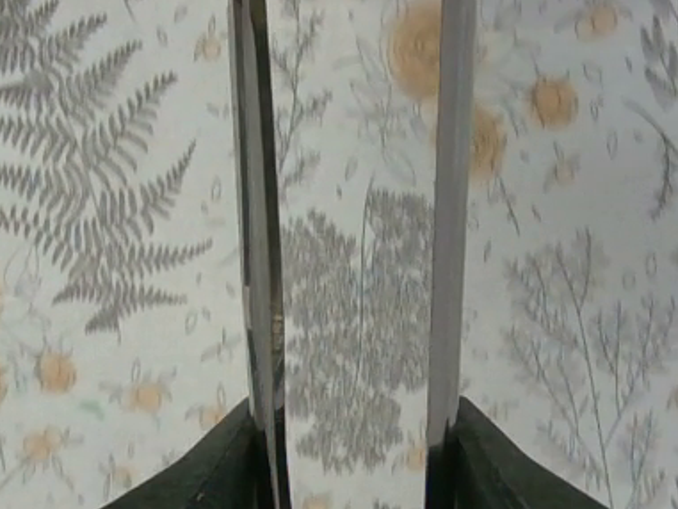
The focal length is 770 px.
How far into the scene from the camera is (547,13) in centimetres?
32.5

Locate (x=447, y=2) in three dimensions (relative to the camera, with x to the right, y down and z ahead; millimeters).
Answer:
(45, -104, 326)

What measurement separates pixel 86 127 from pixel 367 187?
124 millimetres

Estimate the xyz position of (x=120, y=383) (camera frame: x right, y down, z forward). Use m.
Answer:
(-0.101, 0.060, 0.353)

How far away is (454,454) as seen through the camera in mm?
121

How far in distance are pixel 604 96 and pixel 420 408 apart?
157 millimetres

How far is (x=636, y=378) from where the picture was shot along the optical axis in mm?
341

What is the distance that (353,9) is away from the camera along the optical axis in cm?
32.9

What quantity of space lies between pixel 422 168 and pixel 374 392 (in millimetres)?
103

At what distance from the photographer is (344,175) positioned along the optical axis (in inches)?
13.28

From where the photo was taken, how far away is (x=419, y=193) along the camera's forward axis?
0.337 metres

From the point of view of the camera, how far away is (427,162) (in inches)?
13.18

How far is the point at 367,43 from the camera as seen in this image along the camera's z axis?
330 mm

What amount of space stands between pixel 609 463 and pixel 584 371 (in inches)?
1.83

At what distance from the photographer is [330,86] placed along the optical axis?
0.333m

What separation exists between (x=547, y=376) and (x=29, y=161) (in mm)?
249

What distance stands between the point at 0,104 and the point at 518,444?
275mm

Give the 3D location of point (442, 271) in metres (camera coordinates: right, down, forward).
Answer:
(0.045, 0.008, 0.338)
